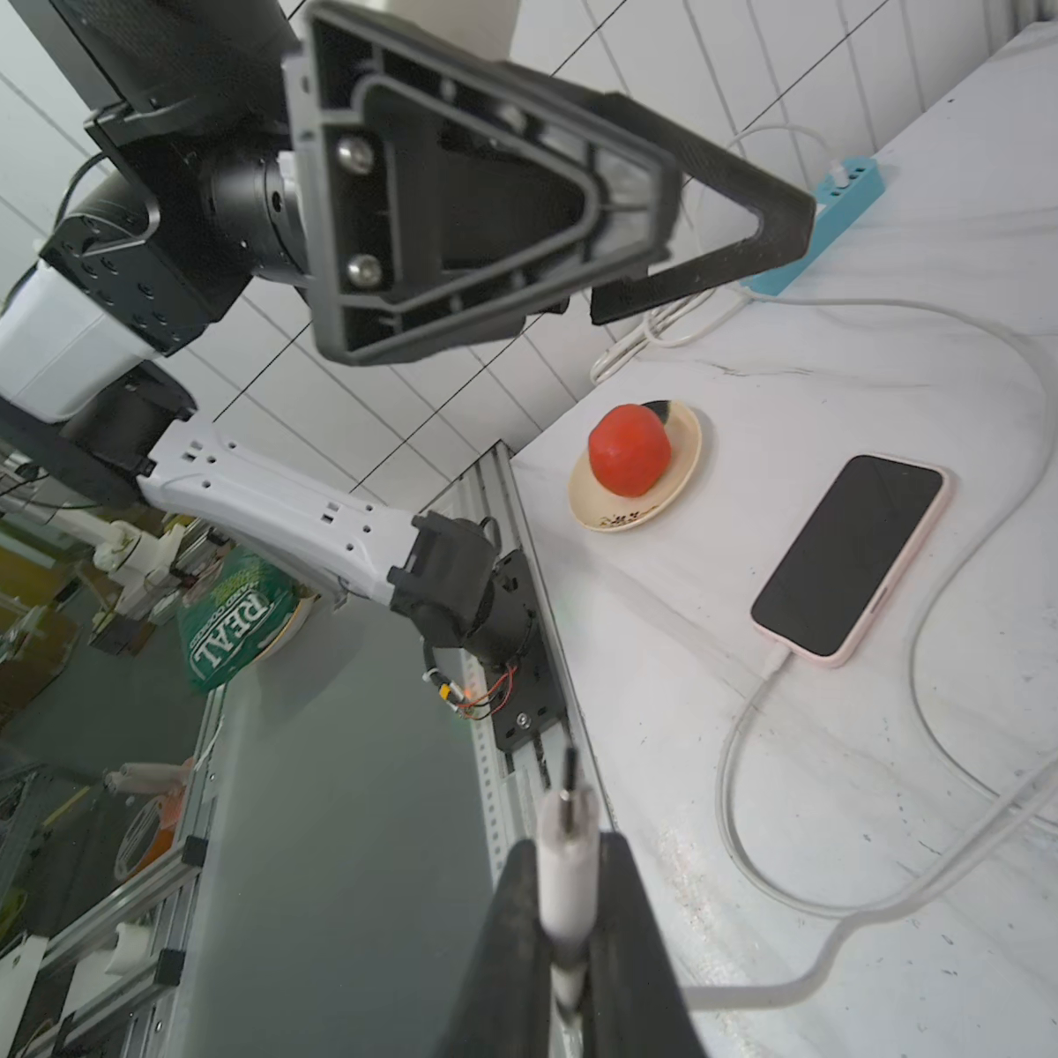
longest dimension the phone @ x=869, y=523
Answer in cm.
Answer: 15.4 cm
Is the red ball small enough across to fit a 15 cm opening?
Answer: Yep
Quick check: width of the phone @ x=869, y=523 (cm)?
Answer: 7.2 cm
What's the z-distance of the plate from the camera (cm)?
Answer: 58.8 cm
